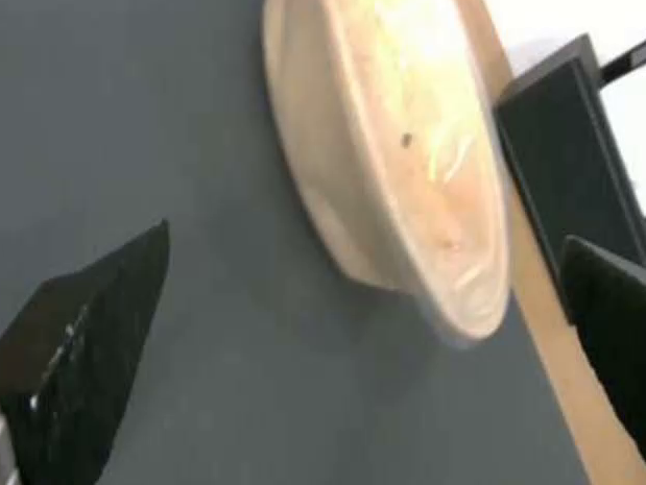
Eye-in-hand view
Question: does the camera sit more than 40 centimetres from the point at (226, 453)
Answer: No.

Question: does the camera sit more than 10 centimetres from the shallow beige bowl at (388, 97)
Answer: Yes.

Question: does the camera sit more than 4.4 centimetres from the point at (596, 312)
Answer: Yes.

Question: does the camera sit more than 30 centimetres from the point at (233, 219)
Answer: No.

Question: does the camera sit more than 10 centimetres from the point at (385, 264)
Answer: Yes.

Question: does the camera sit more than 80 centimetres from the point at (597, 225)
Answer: No.

